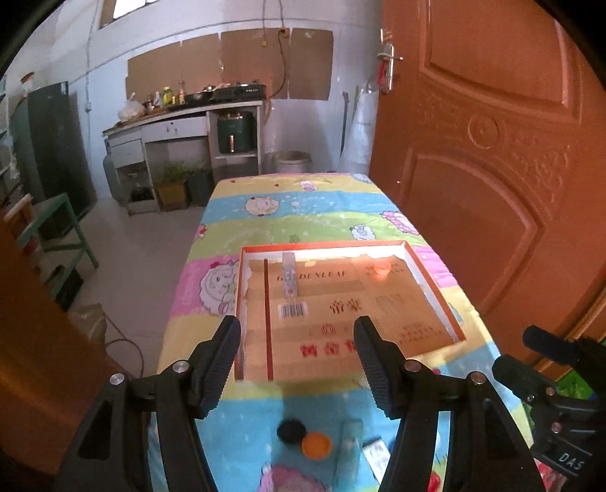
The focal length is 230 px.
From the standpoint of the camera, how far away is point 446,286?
36.5 centimetres

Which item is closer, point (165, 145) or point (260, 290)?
point (260, 290)

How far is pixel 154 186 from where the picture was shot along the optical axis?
1453 millimetres

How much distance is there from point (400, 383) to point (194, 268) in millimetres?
391

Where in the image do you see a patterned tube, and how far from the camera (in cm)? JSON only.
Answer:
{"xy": [290, 274], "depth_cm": 34.9}

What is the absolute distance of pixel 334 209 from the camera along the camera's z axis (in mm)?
548

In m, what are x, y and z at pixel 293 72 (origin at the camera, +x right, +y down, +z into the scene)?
(-0.047, -1.466, 1.409)

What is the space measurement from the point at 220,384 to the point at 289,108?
6.527 ft

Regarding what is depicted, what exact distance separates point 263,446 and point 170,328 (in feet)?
0.674

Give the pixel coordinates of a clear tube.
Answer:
(350,442)

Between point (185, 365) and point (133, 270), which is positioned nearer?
point (185, 365)

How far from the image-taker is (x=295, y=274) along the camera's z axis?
35.1 centimetres

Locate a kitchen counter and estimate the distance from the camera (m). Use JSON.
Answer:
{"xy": [181, 117], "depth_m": 1.162}

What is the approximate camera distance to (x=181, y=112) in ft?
3.598

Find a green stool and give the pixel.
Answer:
(74,221)

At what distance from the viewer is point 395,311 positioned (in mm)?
321

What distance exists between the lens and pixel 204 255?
414mm

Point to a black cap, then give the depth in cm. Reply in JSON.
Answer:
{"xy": [291, 431], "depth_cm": 19.1}

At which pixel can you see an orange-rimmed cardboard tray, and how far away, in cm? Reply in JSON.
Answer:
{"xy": [404, 296], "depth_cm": 34.2}

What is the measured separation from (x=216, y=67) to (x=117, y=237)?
153.9 cm

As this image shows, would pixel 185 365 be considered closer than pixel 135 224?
Yes

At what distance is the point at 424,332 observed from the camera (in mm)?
286

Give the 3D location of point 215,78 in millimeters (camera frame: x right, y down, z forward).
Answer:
(-675, -1448, 1373)
